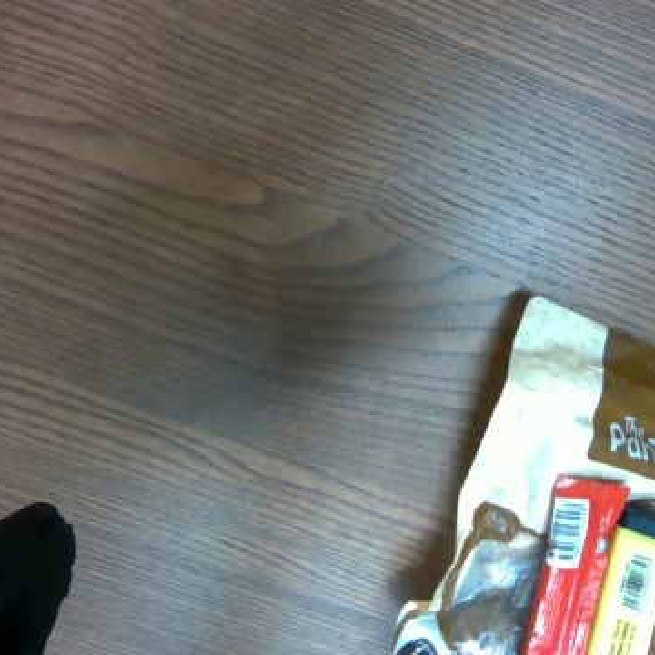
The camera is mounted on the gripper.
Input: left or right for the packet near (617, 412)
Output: right
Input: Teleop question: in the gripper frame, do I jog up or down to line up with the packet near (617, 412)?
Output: Down
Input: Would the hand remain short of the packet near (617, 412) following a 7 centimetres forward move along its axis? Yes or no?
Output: Yes
